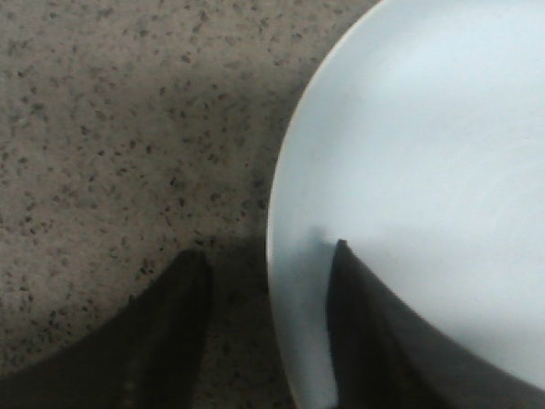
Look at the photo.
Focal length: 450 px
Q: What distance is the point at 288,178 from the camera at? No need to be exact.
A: Relative to the camera, the point at 288,178 sits at a depth of 13 cm.
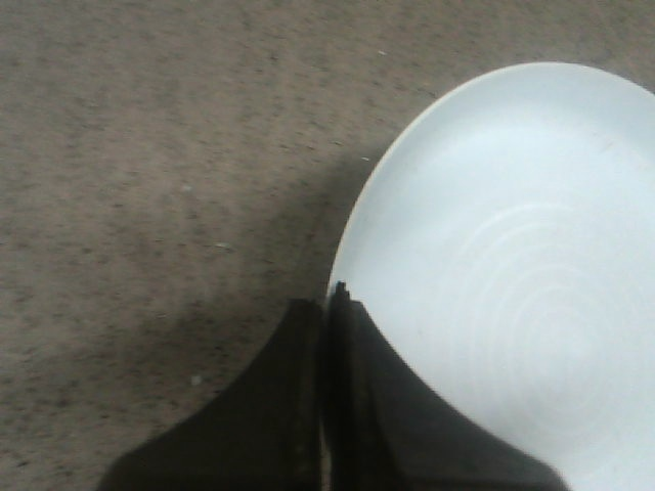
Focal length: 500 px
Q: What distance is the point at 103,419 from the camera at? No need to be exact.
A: Relative to the camera, the point at 103,419 sits at a depth of 21 cm.
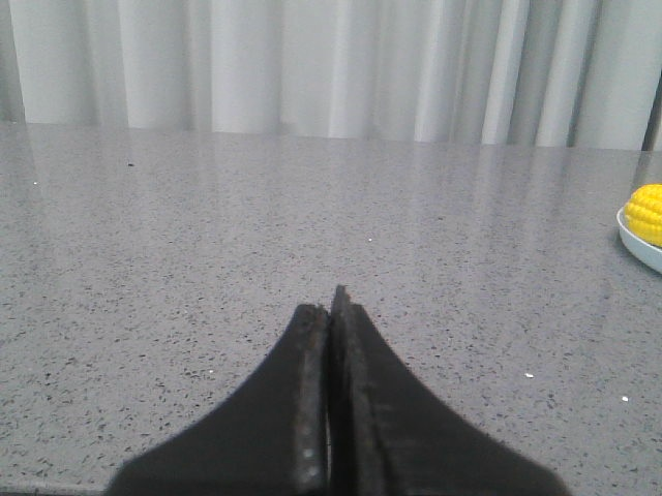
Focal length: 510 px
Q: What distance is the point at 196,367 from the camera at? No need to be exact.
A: Relative to the camera, the point at 196,367 sits at a depth of 25 cm.
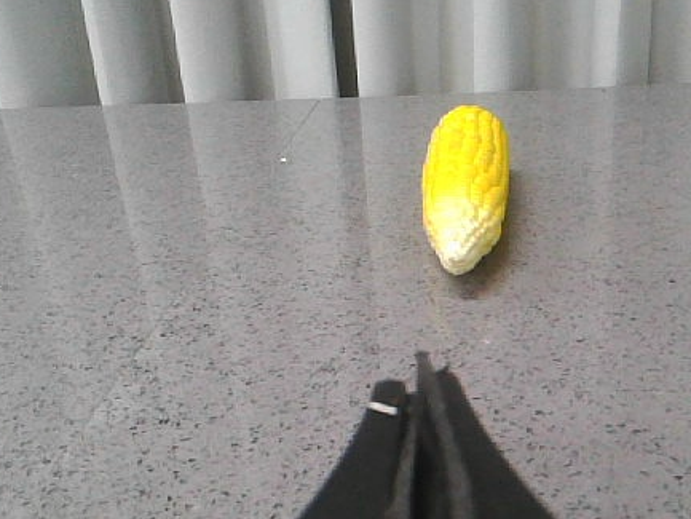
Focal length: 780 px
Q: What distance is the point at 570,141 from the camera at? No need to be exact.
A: Relative to the camera, the point at 570,141 sits at a depth of 58 cm.
